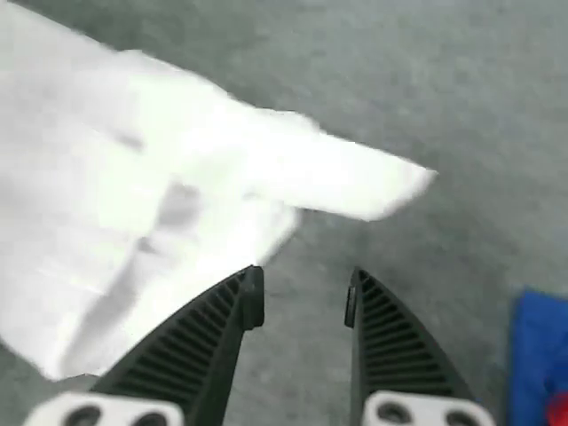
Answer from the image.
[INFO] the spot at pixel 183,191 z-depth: 21.8 cm
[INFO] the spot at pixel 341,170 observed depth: 23.4 cm
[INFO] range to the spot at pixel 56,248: 20.3 cm
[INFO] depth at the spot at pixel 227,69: 23.0 cm
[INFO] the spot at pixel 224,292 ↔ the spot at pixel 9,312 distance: 14.3 cm
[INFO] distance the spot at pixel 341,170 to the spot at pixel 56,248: 15.7 cm
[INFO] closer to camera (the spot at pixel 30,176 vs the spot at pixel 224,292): the spot at pixel 224,292
